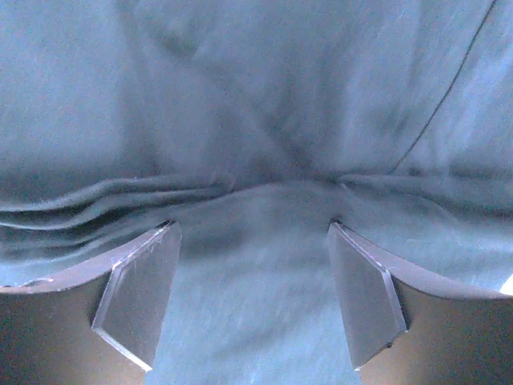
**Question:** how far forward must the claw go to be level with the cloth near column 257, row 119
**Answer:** Roughly 3.9 centimetres ahead of the tips.

